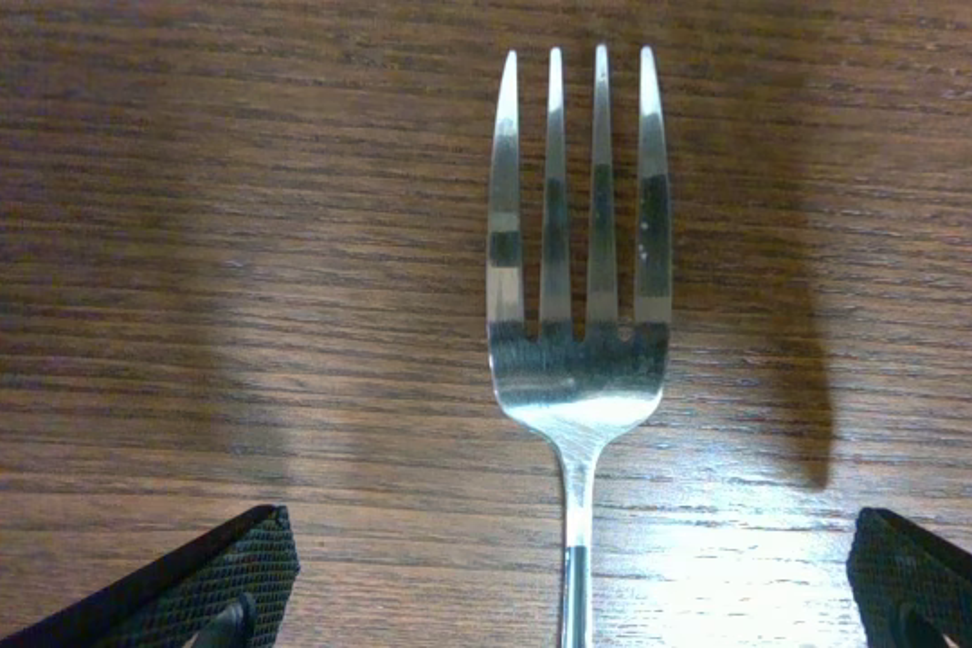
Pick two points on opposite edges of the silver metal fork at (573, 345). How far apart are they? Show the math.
Physical size ≈ 3.0 cm
Edges: (488, 345), (668, 345)
Apparent size = 668 - 488 = 180 px
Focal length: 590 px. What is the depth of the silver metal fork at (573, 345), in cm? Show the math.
Distance = focal length * physical size / apparent size = 590 * 3.0 / 180 = 9.8 cm
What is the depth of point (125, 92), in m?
0.087
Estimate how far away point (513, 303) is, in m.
0.095
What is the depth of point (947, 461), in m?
0.104
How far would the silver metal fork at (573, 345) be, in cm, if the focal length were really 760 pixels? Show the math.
Distance = focal length * physical size / apparent size = 760 * 3.0 / 180 = 12.7 cm
